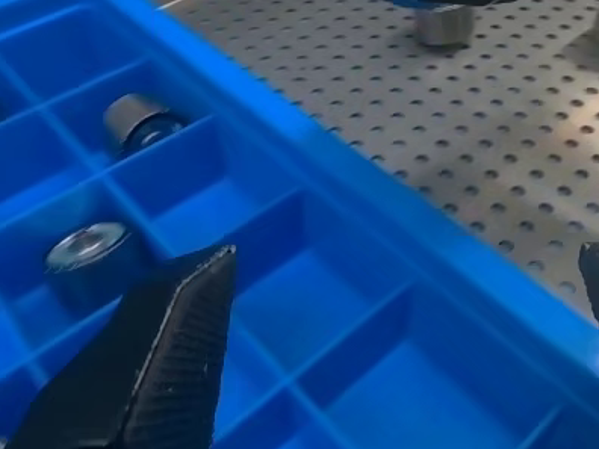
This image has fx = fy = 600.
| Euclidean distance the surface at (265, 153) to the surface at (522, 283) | 11 cm. |
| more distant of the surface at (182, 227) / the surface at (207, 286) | The surface at (182, 227). |
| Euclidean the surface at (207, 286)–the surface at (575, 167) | 23 cm. |
